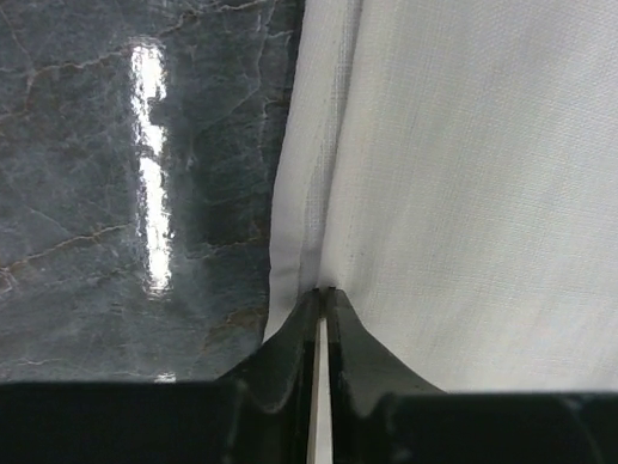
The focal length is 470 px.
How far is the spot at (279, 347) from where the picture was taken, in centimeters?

Roughly 9.8cm from the viewpoint.

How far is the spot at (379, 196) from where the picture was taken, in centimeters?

Roughly 14.5cm from the viewpoint.

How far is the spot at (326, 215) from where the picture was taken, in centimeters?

Roughly 14.4cm from the viewpoint.

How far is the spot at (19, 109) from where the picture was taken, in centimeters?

Roughly 11.7cm from the viewpoint.

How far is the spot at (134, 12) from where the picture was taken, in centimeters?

Roughly 11.2cm from the viewpoint.

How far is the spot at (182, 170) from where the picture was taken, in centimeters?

Roughly 12.9cm from the viewpoint.

